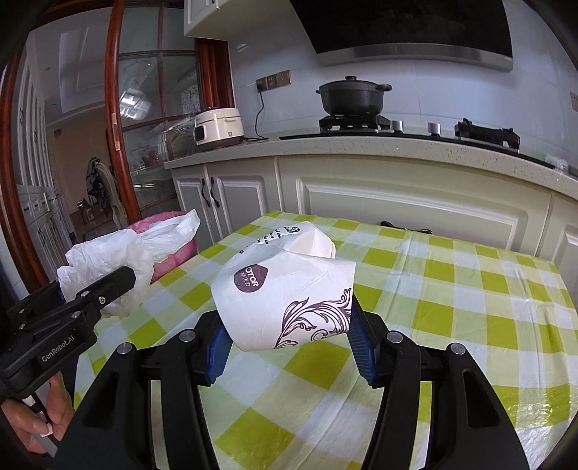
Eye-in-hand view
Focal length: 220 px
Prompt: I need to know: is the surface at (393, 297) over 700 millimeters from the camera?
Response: no

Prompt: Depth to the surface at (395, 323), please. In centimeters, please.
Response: About 24.3 centimeters from the camera.

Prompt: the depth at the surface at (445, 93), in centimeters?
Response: Close to 61.7 centimeters.

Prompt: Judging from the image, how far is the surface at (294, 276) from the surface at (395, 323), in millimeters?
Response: ~216 millimeters

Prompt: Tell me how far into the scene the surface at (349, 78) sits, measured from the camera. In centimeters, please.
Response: Estimated at 61.0 centimeters.

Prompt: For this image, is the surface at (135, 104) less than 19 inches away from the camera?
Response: no

